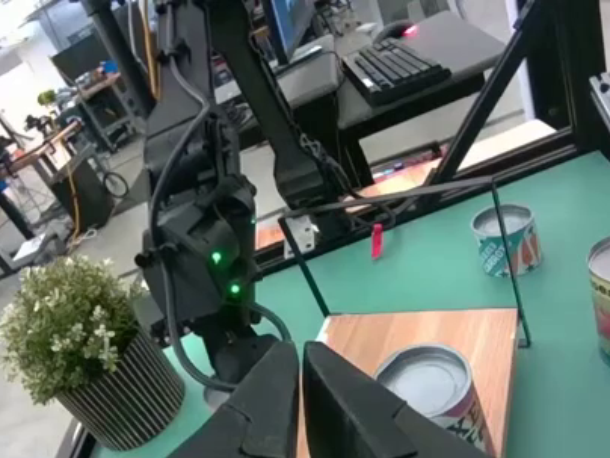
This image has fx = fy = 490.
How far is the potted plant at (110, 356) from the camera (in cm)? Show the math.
True size ≈ 22.8 cm
Endpoints: (15, 297), (180, 401)
Size in the image = √((180 - 15)² + (401 - 297)²) = 195 px
Depth = focal length · true size / size in the image = 490 · 22.8 / 195 = 57.3 cm
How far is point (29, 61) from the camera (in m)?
4.796
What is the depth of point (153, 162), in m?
0.400
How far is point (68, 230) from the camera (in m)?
4.528
